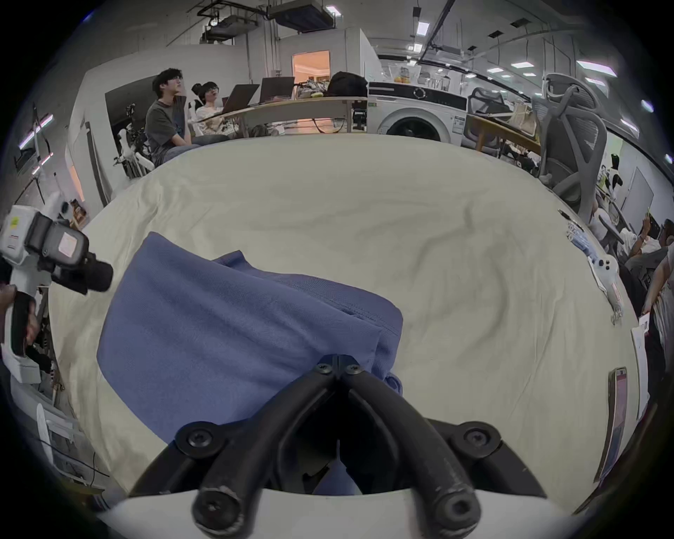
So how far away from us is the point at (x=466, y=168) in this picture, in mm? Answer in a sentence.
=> The point at (x=466, y=168) appears at a camera distance of 419 millimetres.
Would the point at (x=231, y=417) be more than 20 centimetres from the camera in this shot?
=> No.
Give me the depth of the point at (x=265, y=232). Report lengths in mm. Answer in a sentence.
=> Along the camera's viewing axis, the point at (x=265, y=232) is 223 millimetres out.
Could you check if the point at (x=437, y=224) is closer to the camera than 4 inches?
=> No.
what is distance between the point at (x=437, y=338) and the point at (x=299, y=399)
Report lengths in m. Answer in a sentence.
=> Between the point at (x=437, y=338) and the point at (x=299, y=399), the distance is 0.114 metres.
